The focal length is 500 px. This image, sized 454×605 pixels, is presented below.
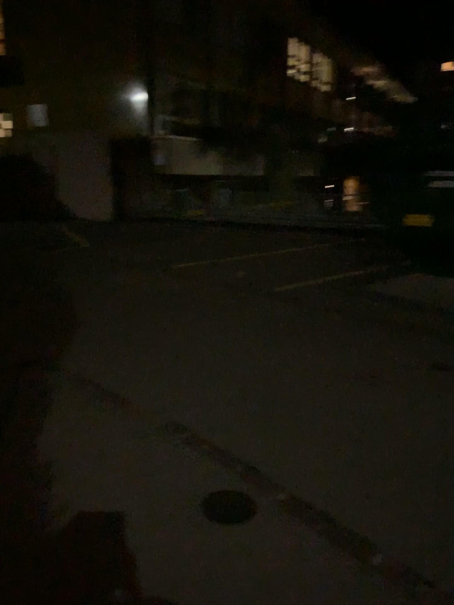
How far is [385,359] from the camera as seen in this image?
4.68 meters

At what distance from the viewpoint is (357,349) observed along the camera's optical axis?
4938 millimetres

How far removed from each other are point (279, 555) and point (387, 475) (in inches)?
36.6

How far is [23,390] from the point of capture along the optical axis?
3.80 metres

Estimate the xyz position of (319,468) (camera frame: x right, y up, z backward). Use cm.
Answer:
(52, -96, -282)

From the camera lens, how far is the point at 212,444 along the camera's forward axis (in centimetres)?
304

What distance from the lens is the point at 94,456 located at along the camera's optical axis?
2844 mm

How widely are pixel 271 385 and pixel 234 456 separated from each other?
1.13 meters

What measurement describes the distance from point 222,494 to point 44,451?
3.53 feet

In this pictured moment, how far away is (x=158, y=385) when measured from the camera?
3.93 metres

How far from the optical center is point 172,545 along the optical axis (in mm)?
2166

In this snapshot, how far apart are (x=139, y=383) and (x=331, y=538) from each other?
82.3 inches

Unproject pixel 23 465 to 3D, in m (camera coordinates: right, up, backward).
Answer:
(-1.10, -0.92, -2.74)

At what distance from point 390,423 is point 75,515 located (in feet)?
6.83

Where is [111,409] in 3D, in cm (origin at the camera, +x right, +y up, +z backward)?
(-79, -78, -348)

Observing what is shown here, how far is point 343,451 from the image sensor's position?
9.86ft

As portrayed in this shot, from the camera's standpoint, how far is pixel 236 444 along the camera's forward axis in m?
3.05
